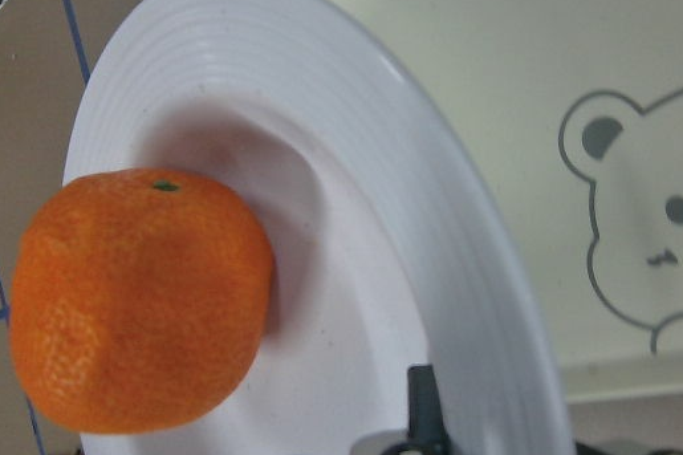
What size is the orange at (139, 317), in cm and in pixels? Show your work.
Real size ≈ 7.1 cm
Edge pixels: (132, 432), (149, 169)
Apparent size = √((149 − 132)² + (432 − 169)²) = 264 px
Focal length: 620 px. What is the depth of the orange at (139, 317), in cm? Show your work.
Depth = focal length × real size / apparent size = 620 × 7.1 / 264 = 16.7 cm
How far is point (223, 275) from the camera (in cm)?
17.0
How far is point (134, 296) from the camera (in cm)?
15.6
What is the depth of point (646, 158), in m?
0.222
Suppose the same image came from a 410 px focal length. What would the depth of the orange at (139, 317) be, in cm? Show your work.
Depth = focal length × real size / apparent size = 410 × 7.1 / 264 = 11.0 cm
